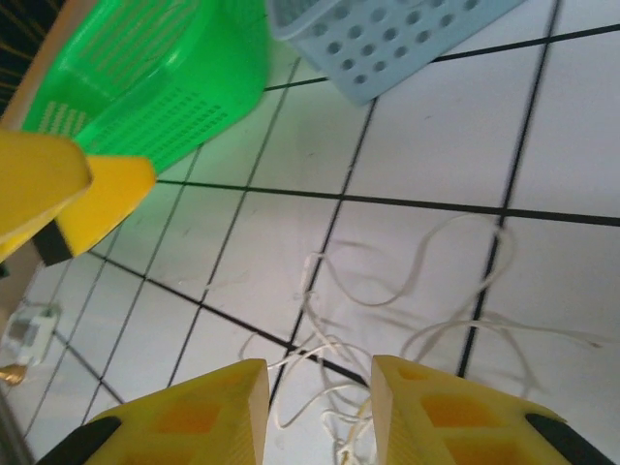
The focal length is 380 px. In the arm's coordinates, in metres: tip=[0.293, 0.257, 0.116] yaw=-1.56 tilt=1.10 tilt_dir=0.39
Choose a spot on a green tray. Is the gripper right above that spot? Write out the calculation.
Green tray: pixel (145, 87)
Where the gripper would land: (457, 408)
Error right in the image ≈ -0.148 m
Error up in the image ≈ 0.214 m
Image right, in the arm's axes = (cos(yaw), sin(yaw)) = (cos(-1.56), sin(-1.56)) = (0.011, -1.000)
Image up, in the arm's axes = (-sin(yaw), cos(yaw)) = (1.000, 0.011)
Move = error right · image right + error up · image up = -0.148 · (0.011, -1.000) + 0.214 · (1.000, 0.011) = (0.212, 0.150) m
New position = tip + move = (0.293, 0.257) + (0.212, 0.150) = (0.505, 0.407) m
Distance to move = √(0.212² + 0.150²) = 0.260 m
Lined up (within 0.02 m)? 0.260 ≥ 0.02, so no
